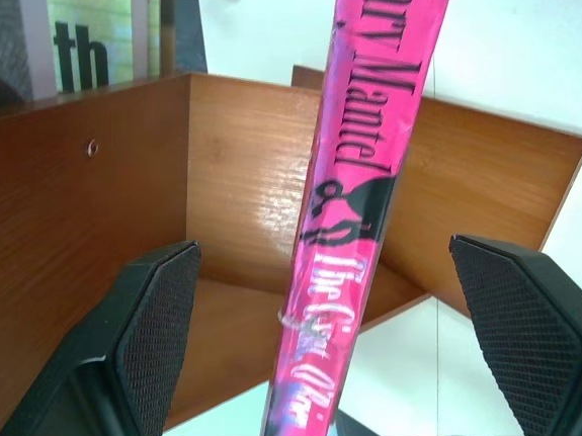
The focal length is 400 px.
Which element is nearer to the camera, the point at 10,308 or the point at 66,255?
the point at 10,308

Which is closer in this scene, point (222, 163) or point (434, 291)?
point (222, 163)

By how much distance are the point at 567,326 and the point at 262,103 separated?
0.23m

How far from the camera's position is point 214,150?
0.29 m

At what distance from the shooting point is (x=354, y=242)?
0.357 ft

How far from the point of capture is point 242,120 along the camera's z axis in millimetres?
277

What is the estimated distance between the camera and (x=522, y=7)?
272mm

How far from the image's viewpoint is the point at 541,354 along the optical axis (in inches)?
2.76

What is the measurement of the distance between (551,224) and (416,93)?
231 mm

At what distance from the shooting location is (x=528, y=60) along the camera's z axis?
274 mm

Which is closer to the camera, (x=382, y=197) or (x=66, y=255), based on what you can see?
(x=382, y=197)

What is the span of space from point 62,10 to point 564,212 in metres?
0.32

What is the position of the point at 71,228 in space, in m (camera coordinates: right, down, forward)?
(-0.094, 0.004, 0.169)

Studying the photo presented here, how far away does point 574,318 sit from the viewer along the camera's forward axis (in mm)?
65

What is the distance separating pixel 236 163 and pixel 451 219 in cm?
18.2

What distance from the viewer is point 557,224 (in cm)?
27.4

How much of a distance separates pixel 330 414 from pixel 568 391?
87 millimetres

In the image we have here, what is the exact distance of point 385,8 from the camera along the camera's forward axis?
9.2 centimetres

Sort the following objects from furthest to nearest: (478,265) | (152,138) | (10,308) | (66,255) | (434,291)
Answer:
(434,291), (152,138), (66,255), (10,308), (478,265)

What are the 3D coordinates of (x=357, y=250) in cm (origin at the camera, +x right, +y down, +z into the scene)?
(1.8, 0.9, 11.0)

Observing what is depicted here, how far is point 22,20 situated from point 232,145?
15.9cm

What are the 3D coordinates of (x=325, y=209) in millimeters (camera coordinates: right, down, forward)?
(9, -2, 108)

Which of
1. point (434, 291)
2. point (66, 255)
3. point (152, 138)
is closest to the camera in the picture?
point (66, 255)
